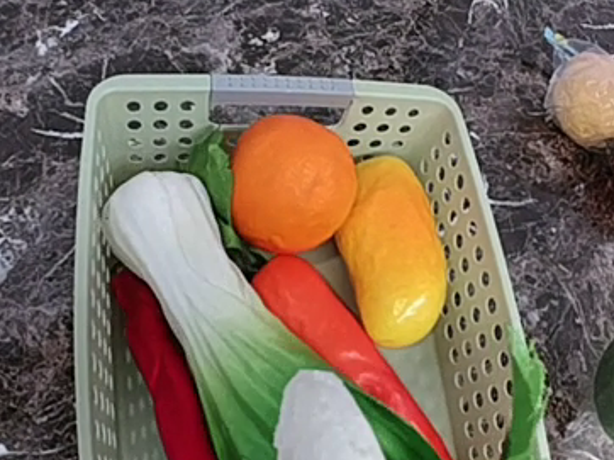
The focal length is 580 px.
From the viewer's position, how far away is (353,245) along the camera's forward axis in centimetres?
32.1

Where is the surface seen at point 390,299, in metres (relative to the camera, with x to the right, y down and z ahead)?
(0.044, 0.037, 0.303)

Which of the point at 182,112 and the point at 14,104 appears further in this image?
the point at 14,104

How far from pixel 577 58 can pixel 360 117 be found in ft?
0.730

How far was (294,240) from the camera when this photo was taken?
11.91 inches

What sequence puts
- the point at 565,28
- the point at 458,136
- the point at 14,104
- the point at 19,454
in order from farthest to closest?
the point at 565,28 → the point at 14,104 → the point at 458,136 → the point at 19,454

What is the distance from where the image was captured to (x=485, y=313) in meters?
0.296

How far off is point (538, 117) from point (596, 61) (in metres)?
0.073

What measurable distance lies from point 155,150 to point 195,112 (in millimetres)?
39

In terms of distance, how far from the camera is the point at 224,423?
0.254 m

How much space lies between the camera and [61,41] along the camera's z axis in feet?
1.301

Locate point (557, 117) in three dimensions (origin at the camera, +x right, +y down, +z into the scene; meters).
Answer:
(0.201, -0.090, 0.433)

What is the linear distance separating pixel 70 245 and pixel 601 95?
39.4cm

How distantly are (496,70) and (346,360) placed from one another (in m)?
0.314

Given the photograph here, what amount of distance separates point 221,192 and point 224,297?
0.181 ft

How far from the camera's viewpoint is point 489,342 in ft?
0.957

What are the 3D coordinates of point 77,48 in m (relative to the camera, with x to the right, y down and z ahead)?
(-0.172, -0.134, 0.397)

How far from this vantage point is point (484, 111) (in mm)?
454

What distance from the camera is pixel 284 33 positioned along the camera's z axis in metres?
0.445

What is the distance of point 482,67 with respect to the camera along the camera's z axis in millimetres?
478

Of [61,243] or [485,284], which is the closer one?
[485,284]

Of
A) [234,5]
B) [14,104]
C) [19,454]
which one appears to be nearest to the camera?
[19,454]

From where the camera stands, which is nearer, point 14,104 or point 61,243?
point 61,243
